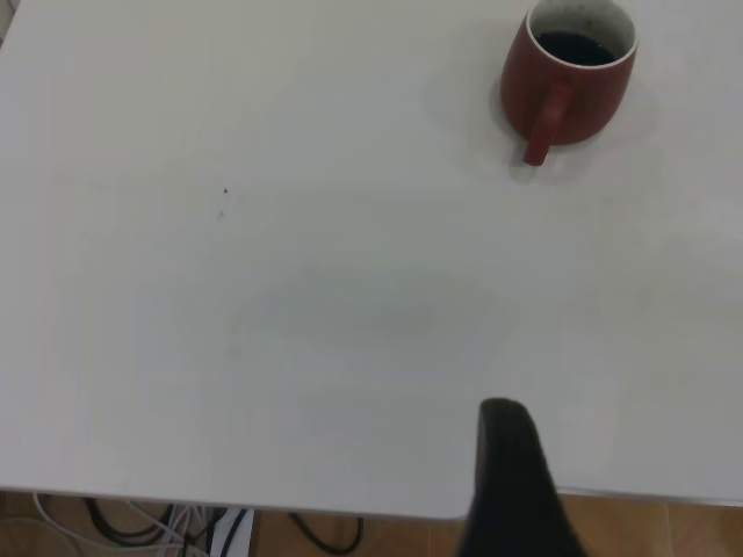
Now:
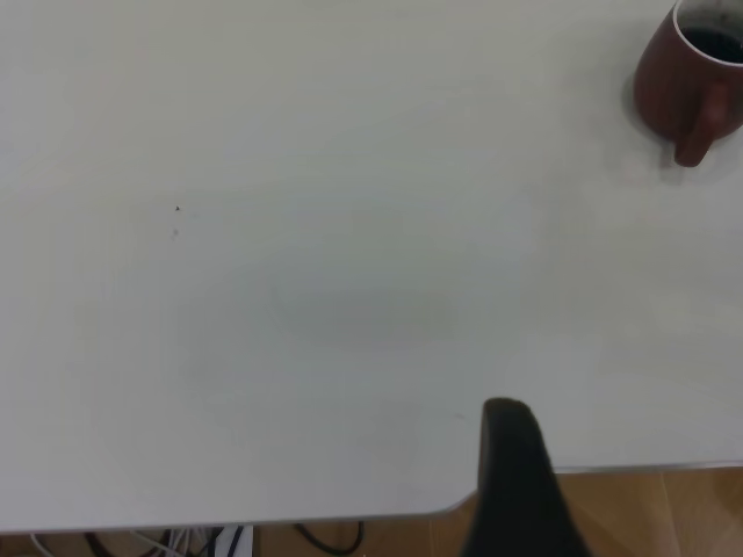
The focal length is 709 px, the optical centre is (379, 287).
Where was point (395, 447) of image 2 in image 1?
[417, 450]
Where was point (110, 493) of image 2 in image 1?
[133, 464]
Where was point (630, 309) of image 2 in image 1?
[667, 339]
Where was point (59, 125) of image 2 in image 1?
[118, 98]
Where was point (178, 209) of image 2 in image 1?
[225, 192]
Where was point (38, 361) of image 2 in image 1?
[75, 326]
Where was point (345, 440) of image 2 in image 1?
[368, 437]
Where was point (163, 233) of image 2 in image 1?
[208, 214]
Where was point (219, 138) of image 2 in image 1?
[273, 127]
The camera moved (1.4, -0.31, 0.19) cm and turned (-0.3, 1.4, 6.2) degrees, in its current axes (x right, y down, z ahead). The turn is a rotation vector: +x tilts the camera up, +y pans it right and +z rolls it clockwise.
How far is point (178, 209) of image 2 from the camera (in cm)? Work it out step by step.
In image 1: (225, 192)
Lens distortion: small
With the camera's turn undone = (225, 192) rotated by (0.3, -1.4, -6.2) degrees = (197, 206)
Parallax in x = 197 − 178 = 19 px
Pixels from centre = 197 − 379 = -182 px
Depth = (focal length × move right − pixels from centre × move ahead) ÷ parallax = (709 × 1.4 − (-182) × 0.19) ÷ 19 = (992.6 − (-34.58)) ÷ 19 = 1027.18 ÷ 19 = 54.1 cm
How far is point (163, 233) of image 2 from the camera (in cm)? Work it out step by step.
In image 1: (208, 214)
Lens distortion: small
With the camera's turn undone = (208, 214) rotated by (0.3, -1.4, -6.2) degrees = (182, 230)
Parallax in x = 182 − 163 = 19 px
Pixels from centre = 182 − 379 = -197 px
Depth = (focal length × move right − pixels from centre × move ahead) ÷ parallax = (709 × 1.4 − (-197) × 0.19) ÷ 19 = (992.6 − (-37.43)) ÷ 19 = 1030.03 ÷ 19 = 54.2 cm
